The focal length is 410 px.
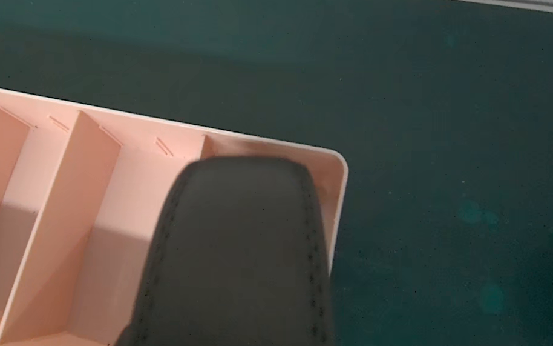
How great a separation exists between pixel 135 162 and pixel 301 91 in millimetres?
125

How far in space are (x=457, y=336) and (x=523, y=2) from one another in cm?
21.4

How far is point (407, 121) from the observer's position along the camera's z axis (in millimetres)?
287

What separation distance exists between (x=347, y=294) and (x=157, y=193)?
0.425ft

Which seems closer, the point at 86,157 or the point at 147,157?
the point at 86,157

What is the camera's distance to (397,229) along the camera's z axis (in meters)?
0.27

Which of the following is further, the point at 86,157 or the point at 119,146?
the point at 119,146

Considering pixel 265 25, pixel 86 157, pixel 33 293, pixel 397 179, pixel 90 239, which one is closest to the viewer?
pixel 33 293

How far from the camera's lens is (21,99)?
21.7 cm

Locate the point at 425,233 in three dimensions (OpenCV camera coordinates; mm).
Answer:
(86, 32, 270)

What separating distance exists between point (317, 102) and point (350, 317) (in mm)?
127

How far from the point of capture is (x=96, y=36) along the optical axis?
297 millimetres

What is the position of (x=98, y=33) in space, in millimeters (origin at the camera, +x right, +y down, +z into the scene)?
(-142, -104, 297)

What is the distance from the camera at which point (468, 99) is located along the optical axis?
0.29 m

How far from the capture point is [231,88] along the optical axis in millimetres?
290

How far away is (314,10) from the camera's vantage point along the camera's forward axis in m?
0.31

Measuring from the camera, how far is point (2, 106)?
0.23m

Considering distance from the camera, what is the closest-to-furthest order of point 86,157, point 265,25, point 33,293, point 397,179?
point 33,293 < point 86,157 < point 397,179 < point 265,25

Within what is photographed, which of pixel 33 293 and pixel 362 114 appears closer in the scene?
pixel 33 293

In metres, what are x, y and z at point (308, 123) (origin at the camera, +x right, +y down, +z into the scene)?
(0.020, -0.033, 0.285)

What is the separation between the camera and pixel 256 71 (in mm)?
294

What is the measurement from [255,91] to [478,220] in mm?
155

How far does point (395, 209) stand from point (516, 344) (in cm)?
8.5
